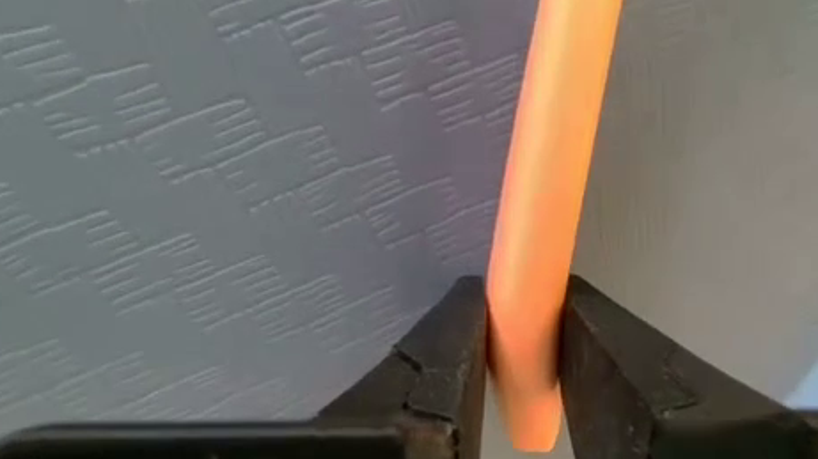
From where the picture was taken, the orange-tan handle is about 84 mm away.
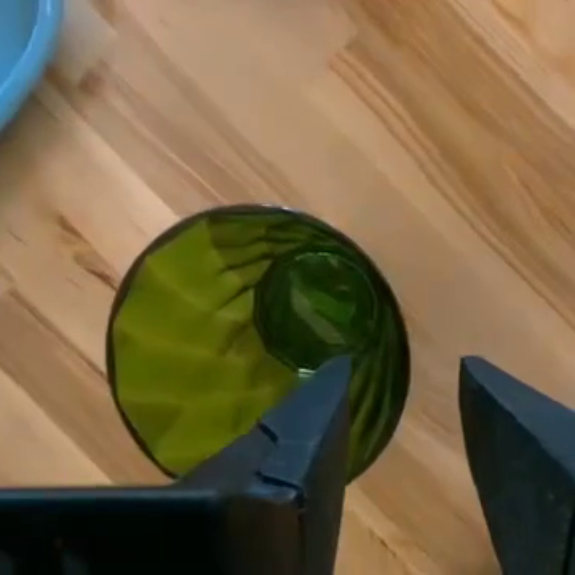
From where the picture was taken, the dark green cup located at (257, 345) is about 259 mm away.
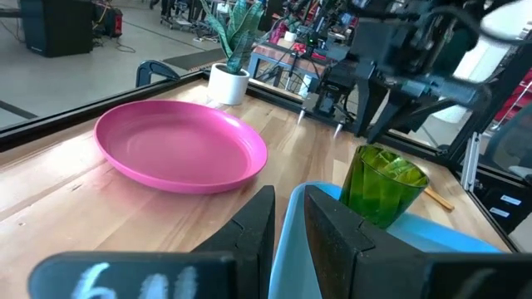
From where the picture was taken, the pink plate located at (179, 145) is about 434 mm away.
